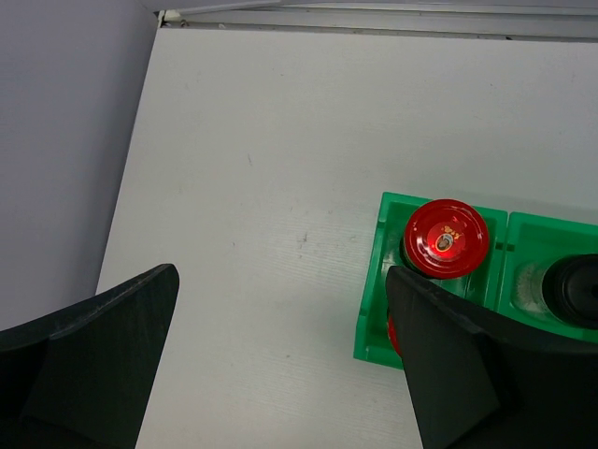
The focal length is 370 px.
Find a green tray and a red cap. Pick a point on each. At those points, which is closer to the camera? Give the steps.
Green tray: at (478, 287), depth ≈ 35.5 cm
Red cap: at (445, 238), depth ≈ 29.6 cm
Comparison: 29.6 < 35.5
Closer: red cap
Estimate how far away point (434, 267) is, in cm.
29.5
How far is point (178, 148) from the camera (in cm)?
52.5
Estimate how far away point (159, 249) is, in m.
0.509
